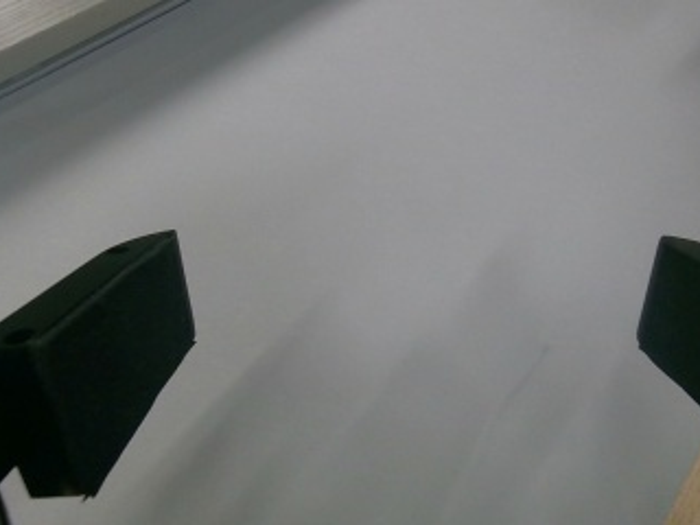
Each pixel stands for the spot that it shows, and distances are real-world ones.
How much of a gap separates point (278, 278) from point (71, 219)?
68 mm

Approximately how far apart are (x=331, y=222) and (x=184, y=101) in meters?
0.075

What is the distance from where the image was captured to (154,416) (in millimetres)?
122

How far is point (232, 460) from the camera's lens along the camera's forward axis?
0.116 m

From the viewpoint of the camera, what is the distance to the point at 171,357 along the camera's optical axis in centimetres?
8.6

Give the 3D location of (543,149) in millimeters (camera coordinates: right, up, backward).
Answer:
(70, 41, -166)

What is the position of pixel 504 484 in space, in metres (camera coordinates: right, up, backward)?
(0.038, -0.054, -0.112)

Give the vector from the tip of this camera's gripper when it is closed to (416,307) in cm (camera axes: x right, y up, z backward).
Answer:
(0.2, -1.1, -2.6)

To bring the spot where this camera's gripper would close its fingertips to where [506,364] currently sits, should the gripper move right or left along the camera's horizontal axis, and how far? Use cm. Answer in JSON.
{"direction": "right", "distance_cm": 2.5}

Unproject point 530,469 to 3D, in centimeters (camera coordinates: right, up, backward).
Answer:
(4.5, -5.1, -11.4)

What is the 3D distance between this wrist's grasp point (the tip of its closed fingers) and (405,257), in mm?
34

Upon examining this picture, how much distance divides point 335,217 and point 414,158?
37 mm

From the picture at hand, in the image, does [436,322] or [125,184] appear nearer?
[436,322]

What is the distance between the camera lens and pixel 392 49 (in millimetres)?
192

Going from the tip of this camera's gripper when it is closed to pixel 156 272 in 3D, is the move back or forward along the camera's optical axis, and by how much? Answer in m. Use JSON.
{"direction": "back", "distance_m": 0.030}

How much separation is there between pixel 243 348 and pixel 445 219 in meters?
0.073

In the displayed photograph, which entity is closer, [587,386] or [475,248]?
[587,386]

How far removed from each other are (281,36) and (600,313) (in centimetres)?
15.9

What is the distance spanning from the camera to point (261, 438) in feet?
0.390

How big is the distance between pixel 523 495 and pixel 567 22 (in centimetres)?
19.4

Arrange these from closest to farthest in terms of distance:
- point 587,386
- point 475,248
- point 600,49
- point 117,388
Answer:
point 117,388, point 587,386, point 475,248, point 600,49

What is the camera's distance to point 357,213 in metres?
0.152

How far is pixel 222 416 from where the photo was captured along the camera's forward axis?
0.399ft

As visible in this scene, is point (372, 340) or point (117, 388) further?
point (372, 340)

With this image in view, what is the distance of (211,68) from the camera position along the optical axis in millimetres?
185

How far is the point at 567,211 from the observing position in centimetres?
15.3

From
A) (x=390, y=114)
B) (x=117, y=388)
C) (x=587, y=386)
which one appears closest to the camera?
(x=117, y=388)
